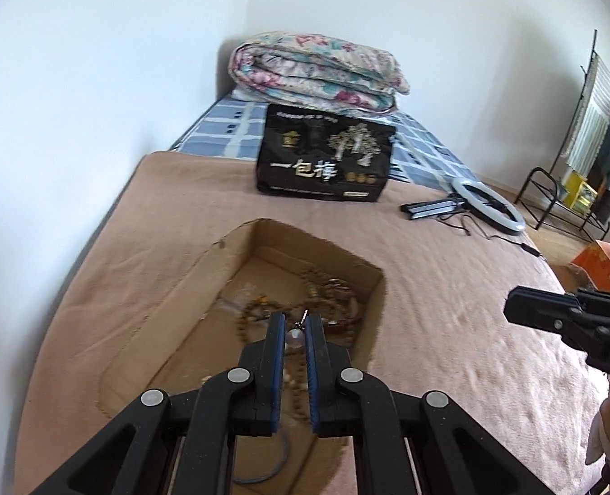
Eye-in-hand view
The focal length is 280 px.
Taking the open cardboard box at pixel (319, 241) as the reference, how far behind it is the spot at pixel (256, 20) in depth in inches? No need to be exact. Roughly 31 in
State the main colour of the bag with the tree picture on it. Black
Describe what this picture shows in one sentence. A black gripper reaches over an open cardboard box holding beaded strands on a bed with a pinkish blanket, with a black printed bag, a ring-shaped light and a folded floral quilt behind it.
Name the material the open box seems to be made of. Brown cardboard
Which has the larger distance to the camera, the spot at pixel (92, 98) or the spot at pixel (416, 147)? The spot at pixel (416, 147)
